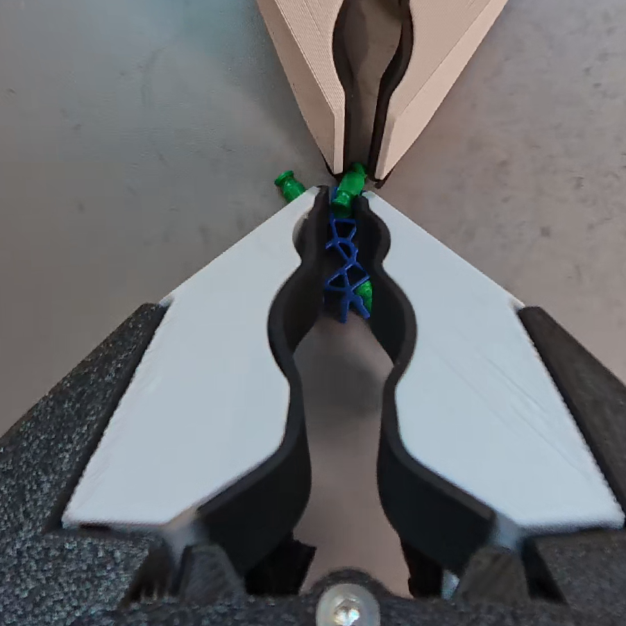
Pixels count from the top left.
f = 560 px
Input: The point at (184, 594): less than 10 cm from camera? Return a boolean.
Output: True
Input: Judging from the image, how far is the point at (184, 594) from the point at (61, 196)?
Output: 12.9 cm.
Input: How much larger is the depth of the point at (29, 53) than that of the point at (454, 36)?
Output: 4.1 cm.
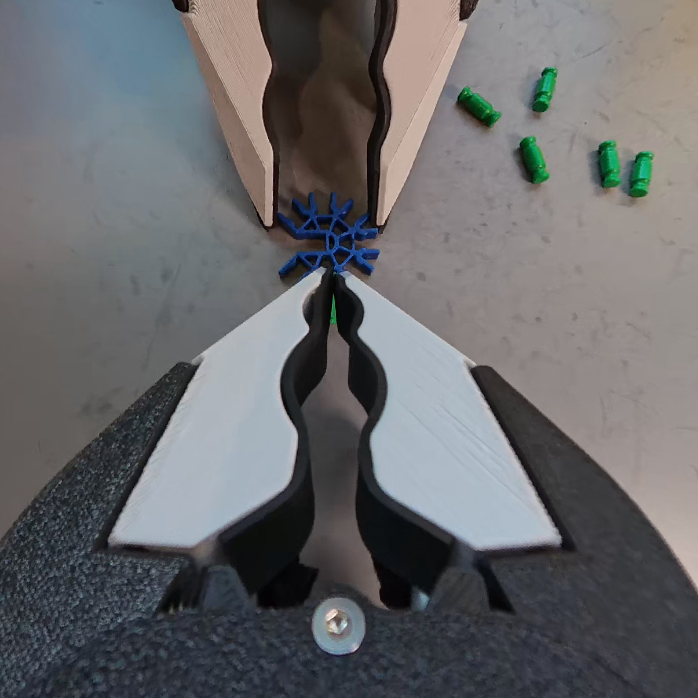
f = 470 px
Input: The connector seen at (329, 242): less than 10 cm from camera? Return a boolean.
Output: False
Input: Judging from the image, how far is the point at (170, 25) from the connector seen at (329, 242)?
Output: 10.8 cm.
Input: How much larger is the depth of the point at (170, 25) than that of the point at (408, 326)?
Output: 6.3 cm.
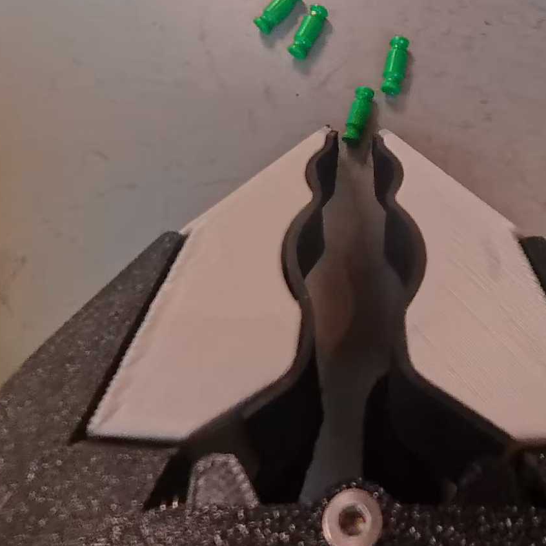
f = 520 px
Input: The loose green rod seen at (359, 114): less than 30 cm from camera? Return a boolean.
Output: True
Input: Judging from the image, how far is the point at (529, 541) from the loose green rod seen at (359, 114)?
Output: 11.9 cm.
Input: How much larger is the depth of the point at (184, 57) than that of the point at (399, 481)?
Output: 2.8 cm.
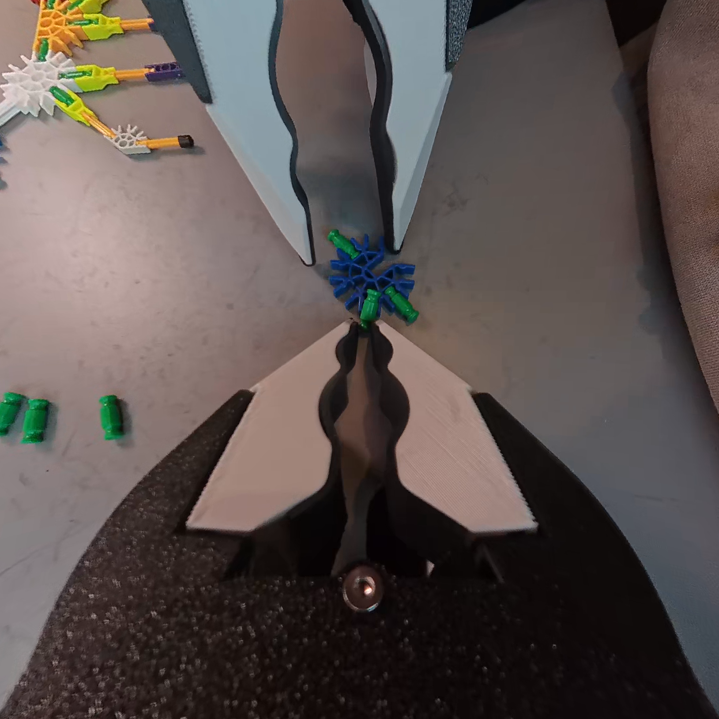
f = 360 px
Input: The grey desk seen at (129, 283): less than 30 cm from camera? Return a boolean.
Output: True
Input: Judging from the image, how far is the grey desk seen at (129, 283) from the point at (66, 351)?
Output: 3.9 cm.
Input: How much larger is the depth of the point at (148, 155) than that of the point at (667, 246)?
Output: 3.1 cm.
